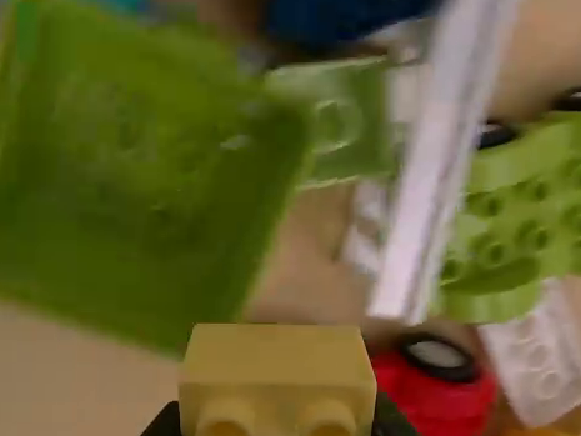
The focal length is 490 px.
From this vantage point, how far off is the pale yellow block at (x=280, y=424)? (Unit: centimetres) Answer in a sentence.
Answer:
The photo places the pale yellow block at (x=280, y=424) at a depth of 7.6 cm.
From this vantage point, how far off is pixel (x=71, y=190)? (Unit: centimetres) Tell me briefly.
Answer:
The photo places pixel (x=71, y=190) at a depth of 13.2 cm.
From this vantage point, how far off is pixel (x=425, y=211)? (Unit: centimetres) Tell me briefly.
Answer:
The photo places pixel (x=425, y=211) at a depth of 13.1 cm.
